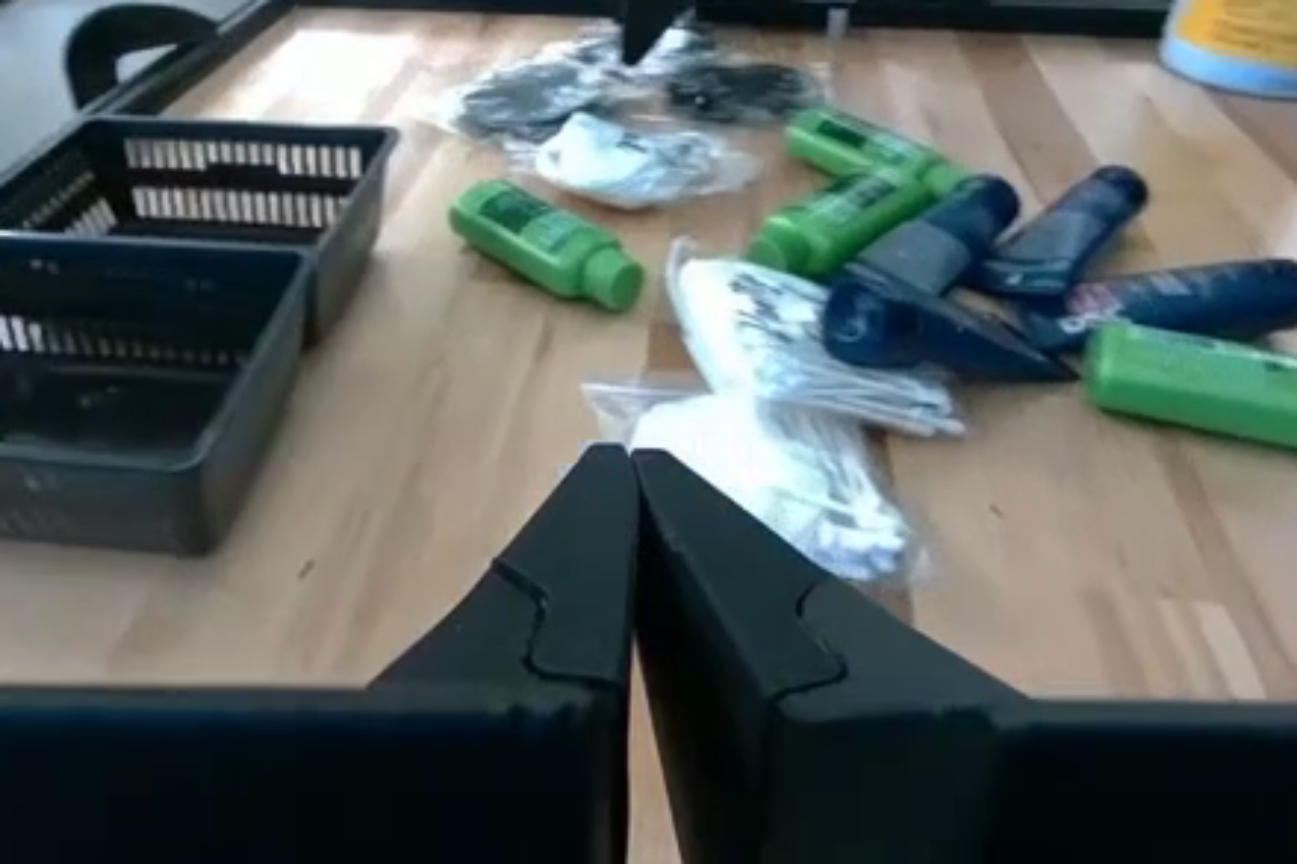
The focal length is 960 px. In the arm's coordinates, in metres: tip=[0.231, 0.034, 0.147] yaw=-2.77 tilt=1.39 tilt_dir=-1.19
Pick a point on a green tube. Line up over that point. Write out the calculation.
Green tube: at (561, 249)
Where the gripper would land: below the picture
Error right in the picture ≈ -0.003 m
Error up in the picture ≈ 0.288 m
Picture right, in the arm's axes = (cos(yaw), sin(yaw)) = (cos(-2.77), sin(-2.77)) = (-0.932, -0.363)
Picture up, in the arm's axes = (-sin(yaw), cos(yaw)) = (0.363, -0.932)
Move = error right * picture right + error up * picture up = -0.003 * (-0.932, -0.363) + 0.288 * (0.363, -0.932) = (0.107, -0.267) m
New position = tip + move = (0.231, 0.034) + (0.107, -0.267) = (0.338, -0.233) m
Length of the move = sqrt(0.107^2 + (-0.267)^2) = 0.288 m
Lined up before the move (within 0.02 m)? 0.288 >= 0.02, so no
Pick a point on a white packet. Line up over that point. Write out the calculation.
White packet: at (750, 308)
Where the gripper would land: below the picture
Error right in the picture ≈ 0.065 m
Error up in the picture ≈ 0.222 m
Picture right, in the arm's axes = (cos(yaw), sin(yaw)) = (cos(-2.77), sin(-2.77)) = (-0.932, -0.363)
Picture up, in the arm's axes = (-sin(yaw), cos(yaw)) = (0.363, -0.932)
Move = error right * picture right + error up * picture up = 0.065 * (-0.932, -0.363) + 0.222 * (0.363, -0.932) = (0.020, -0.230) m
New position = tip + move = (0.231, 0.034) + (0.020, -0.230) = (0.251, -0.196) m
Length of the move = sqrt(0.020^2 + (-0.230)^2) = 0.231 m
Lined up before the move (within 0.02 m)? 0.231 >= 0.02, so no
